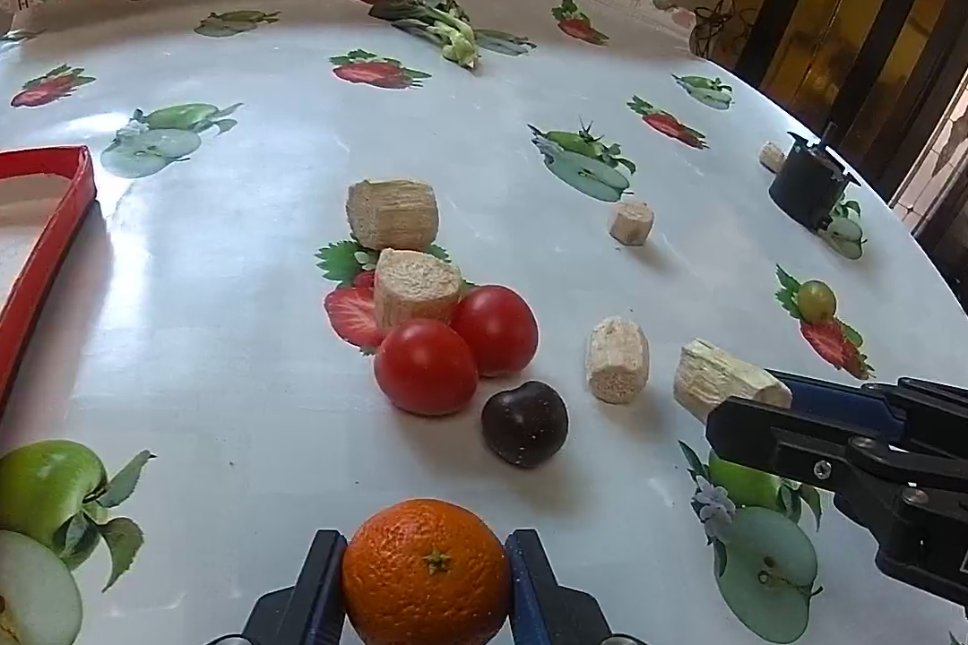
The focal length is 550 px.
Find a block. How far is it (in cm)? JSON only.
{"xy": [618, 355], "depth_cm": 19.7}
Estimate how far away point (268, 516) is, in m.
0.160
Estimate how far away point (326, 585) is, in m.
0.101
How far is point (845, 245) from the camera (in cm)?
36.6
